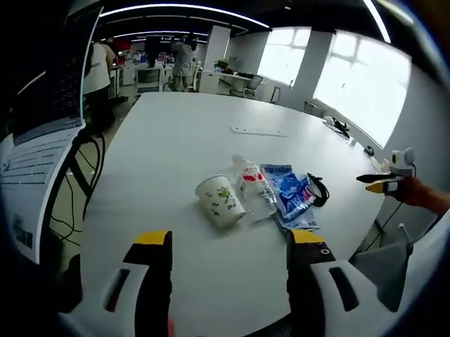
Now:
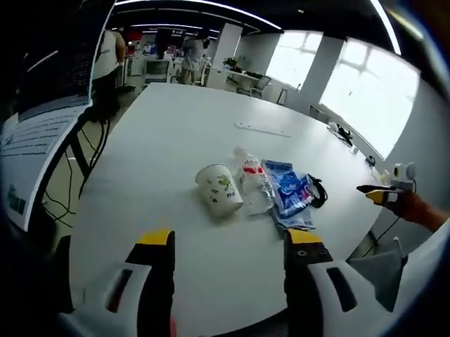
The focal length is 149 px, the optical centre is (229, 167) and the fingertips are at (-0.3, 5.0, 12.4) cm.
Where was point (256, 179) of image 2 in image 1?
[256, 186]
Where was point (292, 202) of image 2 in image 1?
[295, 205]
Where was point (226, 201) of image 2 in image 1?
[227, 214]
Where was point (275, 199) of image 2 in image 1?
[278, 204]
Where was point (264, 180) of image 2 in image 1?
[264, 187]
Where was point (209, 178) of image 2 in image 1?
[209, 192]
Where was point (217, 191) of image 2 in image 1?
[218, 204]
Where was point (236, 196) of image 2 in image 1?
[237, 207]
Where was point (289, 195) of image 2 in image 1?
[290, 198]
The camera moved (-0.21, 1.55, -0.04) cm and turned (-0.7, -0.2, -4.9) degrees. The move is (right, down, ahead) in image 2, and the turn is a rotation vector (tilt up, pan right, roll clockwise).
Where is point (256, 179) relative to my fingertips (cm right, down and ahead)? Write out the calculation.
In image 1: (256, 186)
Lens distortion: small
Without the rotation = (256, 186) rotated by (0.7, 0.2, 4.9) degrees = (255, 186)
Disparity in y = 186 - 179 = 7 px, too small to triangulate
Depth ~ 29.9 cm
Right of the camera = (x - centre x) * depth / focal length = (256 - 229) * 29.9 / 149 = 5.4 cm
Down from the camera = (y - centre y) * depth / focal length = (179 - 167) * 29.9 / 149 = 2.4 cm
From the fingertips = (right, down, depth) - fingertips = (5.4, 2.4, 29.9) - (-0.3, 5.0, 12.4) = (5.7, -2.6, 17.5) cm
Between the fingers? no
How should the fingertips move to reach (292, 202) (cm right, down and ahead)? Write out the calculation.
In image 1: (295, 205)
Lens distortion: small
Without the rotation = (295, 205) rotated by (0.7, 0.2, 4.9) degrees = (292, 209)
Disparity in y = 209 - 202 = 7 px, too small to triangulate
Depth ~ 31.2 cm
Right of the camera ~ 14.4 cm
Down from the camera ~ 8.1 cm
From the fingertips = (right, down, depth) - fingertips = (14.4, 8.1, 31.2) - (-0.3, 5.0, 12.4) = (14.7, 3.1, 18.8) cm
Between the fingers? no
